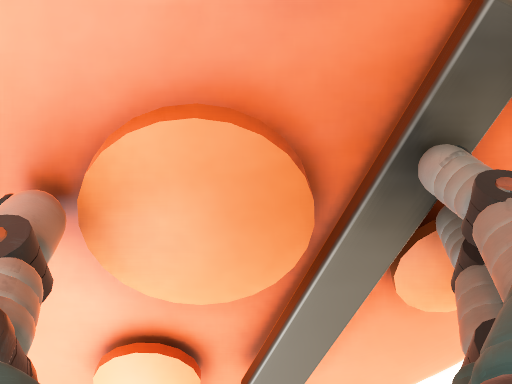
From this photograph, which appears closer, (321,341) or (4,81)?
(4,81)

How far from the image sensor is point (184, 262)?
0.148 meters

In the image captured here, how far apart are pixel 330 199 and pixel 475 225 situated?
0.176ft

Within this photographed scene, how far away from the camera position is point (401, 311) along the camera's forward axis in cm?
20.1

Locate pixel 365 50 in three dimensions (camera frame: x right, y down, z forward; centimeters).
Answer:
(3.2, -4.1, 13.2)

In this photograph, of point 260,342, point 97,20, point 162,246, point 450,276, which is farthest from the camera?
point 260,342

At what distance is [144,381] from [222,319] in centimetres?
4.2

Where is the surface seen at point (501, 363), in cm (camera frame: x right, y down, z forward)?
(2.7, 1.9, 5.0)

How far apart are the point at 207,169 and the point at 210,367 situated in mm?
126

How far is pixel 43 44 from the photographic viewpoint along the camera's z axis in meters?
0.126

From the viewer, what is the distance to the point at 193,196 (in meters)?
0.133

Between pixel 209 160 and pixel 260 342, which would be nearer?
pixel 209 160

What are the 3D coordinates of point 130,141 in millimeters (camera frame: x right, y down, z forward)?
(-35, -14, 127)

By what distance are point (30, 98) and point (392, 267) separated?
0.453 ft

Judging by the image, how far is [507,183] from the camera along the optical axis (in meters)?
0.114

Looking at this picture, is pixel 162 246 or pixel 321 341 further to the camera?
pixel 321 341

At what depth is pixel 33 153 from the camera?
14.3 centimetres

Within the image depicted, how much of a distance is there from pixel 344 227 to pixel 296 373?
80 millimetres

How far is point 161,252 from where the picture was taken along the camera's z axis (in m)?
0.145

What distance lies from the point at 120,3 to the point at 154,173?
46 millimetres

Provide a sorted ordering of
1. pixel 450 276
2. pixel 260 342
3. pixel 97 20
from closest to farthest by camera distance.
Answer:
pixel 97 20, pixel 450 276, pixel 260 342

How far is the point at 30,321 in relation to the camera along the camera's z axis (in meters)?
0.106

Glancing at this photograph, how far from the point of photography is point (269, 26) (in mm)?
126
